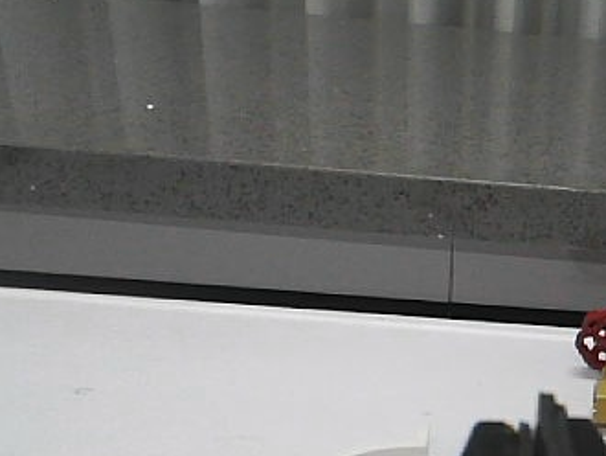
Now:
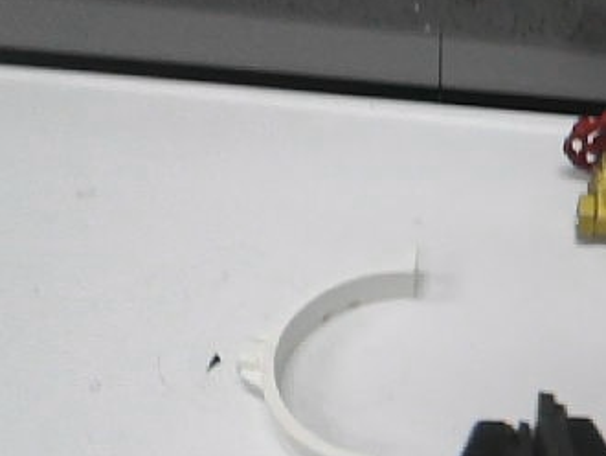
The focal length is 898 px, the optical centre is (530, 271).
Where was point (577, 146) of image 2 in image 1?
[589, 341]
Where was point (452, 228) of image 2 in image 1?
[464, 418]
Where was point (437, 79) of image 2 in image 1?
[448, 296]
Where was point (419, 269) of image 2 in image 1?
[429, 453]
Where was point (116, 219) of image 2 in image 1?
[111, 412]
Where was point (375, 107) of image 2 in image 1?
[385, 318]
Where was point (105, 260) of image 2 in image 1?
[94, 448]
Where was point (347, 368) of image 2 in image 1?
out of view
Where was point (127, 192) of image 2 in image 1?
[126, 388]
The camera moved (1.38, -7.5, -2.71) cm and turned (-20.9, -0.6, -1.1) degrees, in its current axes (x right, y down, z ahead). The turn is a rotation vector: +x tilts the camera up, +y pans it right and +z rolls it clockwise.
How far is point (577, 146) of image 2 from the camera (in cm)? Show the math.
Same point in image 1: (589, 341)
Lens distortion: small
Corrected for the turn = (589, 341) rotated by (20.9, 0.6, 1.1) degrees = (603, 7)
Shift in y = 7 − 146 = -139 px
Pixels from centre = 7 − 271 = -264 px
Depth = (focal length × move down − pixels from centre × move ahead) ÷ shift = (898 × (-7.5) − (-264) × (-2.71)) ÷ (-139) = (-6735 − 715.44) ÷ (-139) = -7450.44 ÷ (-139) = 53.6 cm
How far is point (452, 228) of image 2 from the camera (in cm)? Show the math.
Same point in image 1: (464, 418)
Lens distortion: small
Corrected for the turn = (464, 418) rotated by (20.9, 0.6, 1.1) degrees = (473, 85)
Shift in y = 85 − 228 = -143 px
Pixels from centre = 85 − 271 = -186 px
Depth = (focal length × move down − pixels from centre × move ahead) ÷ shift = (898 × (-7.5) − (-186) × (-2.71)) ÷ (-143) = (-6735 − 504.06) ÷ (-143) = -7239.06 ÷ (-143) = 50.6 cm
